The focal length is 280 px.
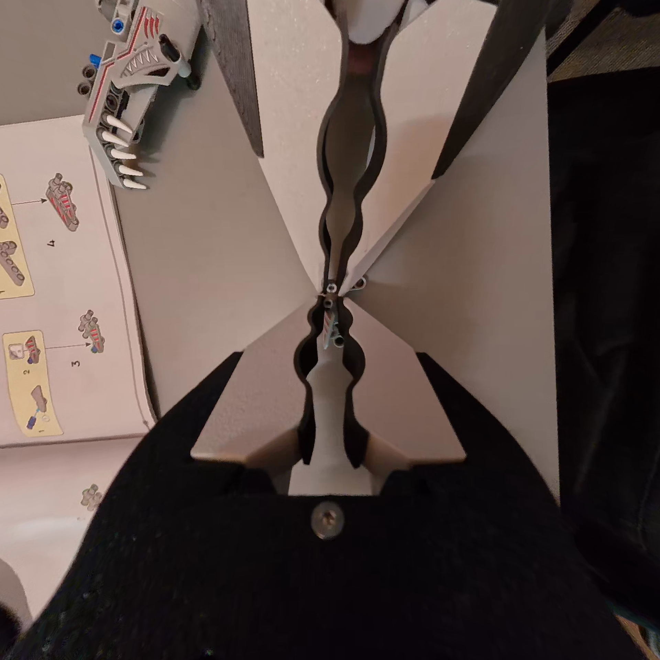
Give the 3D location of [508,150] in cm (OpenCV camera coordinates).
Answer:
(9.8, -9.9, 15.2)

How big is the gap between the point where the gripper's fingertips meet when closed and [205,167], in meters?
0.11

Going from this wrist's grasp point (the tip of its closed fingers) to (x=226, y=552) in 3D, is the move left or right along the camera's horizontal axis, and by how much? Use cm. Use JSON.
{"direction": "left", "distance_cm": 1.7}

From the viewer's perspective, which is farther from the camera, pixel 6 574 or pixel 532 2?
pixel 6 574

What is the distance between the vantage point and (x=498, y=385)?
17.3 cm

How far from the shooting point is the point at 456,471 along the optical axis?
62 mm

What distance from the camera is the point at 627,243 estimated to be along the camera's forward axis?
148 mm

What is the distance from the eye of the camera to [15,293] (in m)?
0.17

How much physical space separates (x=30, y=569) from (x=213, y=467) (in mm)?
279

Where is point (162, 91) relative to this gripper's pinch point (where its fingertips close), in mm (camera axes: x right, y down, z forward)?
(-93, -118, 1)

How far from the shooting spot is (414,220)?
0.525ft

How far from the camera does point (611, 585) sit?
0.575 ft

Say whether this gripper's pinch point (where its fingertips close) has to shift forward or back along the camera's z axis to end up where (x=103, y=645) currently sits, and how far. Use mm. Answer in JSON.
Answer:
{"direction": "back", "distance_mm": 115}

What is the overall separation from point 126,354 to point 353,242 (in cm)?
15.9

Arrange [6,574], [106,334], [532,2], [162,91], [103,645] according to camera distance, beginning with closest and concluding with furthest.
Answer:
1. [103,645]
2. [532,2]
3. [162,91]
4. [106,334]
5. [6,574]

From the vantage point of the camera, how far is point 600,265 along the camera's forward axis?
0.510 ft

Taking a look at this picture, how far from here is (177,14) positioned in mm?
132

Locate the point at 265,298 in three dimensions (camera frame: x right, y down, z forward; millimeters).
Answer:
(-40, -19, 170)

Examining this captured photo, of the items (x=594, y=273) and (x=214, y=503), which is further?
(x=594, y=273)

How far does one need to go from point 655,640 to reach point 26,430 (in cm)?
53.6

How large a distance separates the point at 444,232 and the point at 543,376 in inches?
4.25

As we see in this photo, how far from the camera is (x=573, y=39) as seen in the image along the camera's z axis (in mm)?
538

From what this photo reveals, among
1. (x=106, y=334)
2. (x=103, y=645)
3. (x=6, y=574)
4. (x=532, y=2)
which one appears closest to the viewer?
(x=103, y=645)

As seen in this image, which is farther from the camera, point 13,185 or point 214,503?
point 13,185

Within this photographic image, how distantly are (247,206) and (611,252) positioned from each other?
0.20m

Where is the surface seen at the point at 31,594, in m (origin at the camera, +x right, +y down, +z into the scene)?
(-0.224, 0.199, 0.208)

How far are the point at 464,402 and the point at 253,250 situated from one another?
13.9cm
